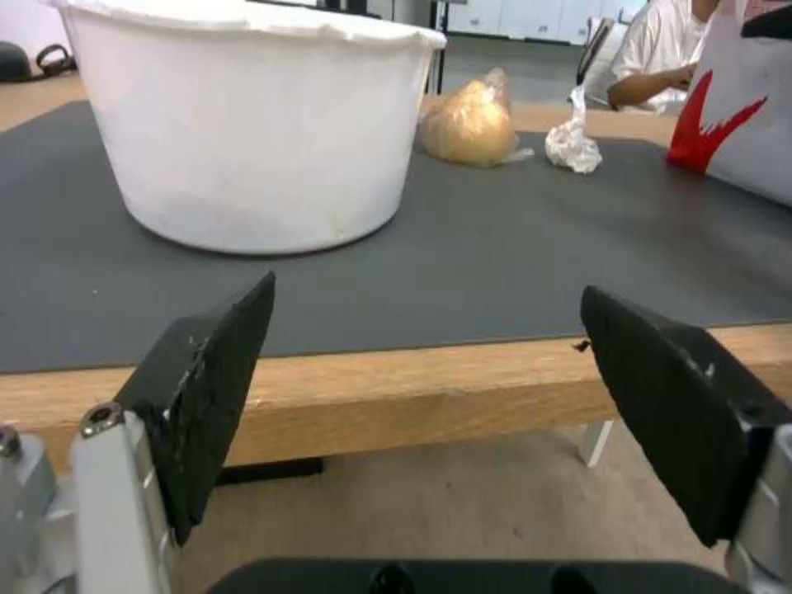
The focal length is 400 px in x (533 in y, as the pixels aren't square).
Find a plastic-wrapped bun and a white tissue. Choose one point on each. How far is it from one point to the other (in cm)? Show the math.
Plastic-wrapped bun: pixel (469, 129), depth ≈ 38.8 cm
White tissue: pixel (568, 149), depth ≈ 42.6 cm
Gap across the image ≈ 11.3 cm
Depth gap = 42.6 − 38.8 = 3.8 cm
Straight-line distance = √(gap across the image² + depth gap²) = √(11.3² + 3.8²) = 11.9 cm
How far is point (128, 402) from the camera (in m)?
0.075
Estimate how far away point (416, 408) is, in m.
0.166
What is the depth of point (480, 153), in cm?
39.4
